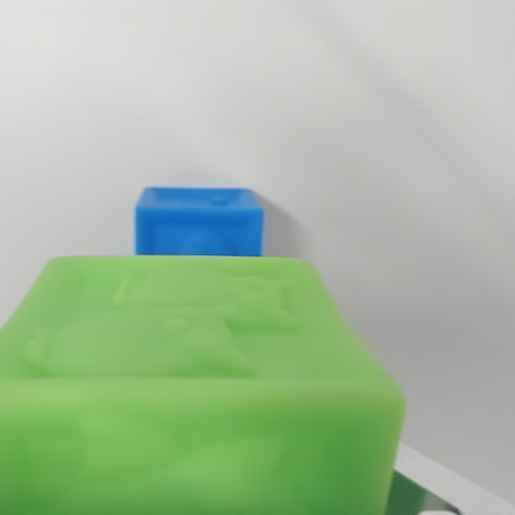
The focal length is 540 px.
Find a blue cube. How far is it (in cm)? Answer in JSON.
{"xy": [180, 220], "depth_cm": 22.7}
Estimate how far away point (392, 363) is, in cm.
29.9
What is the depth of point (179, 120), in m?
0.262
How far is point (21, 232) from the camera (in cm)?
27.6
